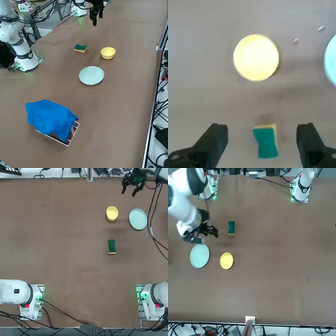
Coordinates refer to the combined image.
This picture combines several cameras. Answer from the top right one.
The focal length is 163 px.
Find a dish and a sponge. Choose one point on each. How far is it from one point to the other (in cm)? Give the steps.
Dish: at (256, 57), depth: about 45.9 cm
Sponge: at (266, 141), depth: about 49.3 cm
Offset in the image plane: about 25.4 cm
Depth offset = 49.3 - 45.9 = 3.4 cm
Total distance = sqrt(offset in the image plane^2 + depth offset^2) = sqrt(25.4^2 + 3.4^2) = 25.6 cm
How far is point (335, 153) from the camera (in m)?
0.093
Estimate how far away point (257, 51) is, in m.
0.455
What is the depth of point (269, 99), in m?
0.491
